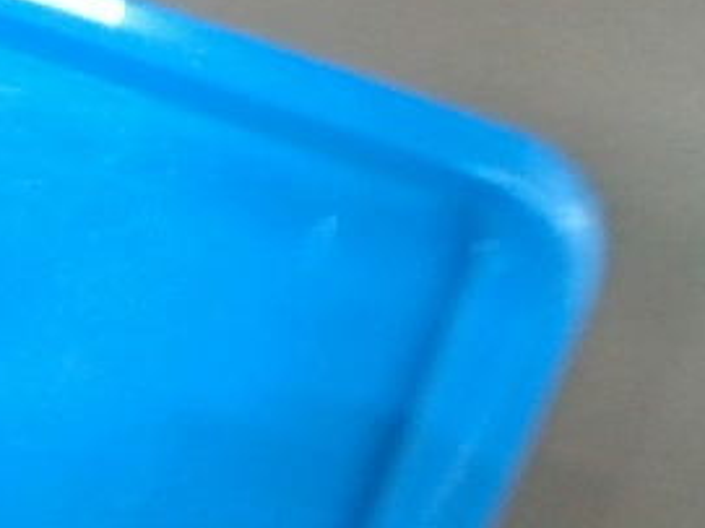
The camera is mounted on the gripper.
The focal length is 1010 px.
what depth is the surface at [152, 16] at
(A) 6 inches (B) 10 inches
B
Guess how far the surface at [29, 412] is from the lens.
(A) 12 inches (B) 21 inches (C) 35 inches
A
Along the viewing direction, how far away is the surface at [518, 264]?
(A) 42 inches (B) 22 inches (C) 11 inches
C
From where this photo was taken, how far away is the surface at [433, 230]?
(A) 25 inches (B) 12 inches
B
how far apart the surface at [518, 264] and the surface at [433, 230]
1 inch.
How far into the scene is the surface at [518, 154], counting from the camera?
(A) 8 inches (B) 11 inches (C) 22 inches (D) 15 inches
B
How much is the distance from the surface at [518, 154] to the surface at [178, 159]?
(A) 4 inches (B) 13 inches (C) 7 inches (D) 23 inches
A
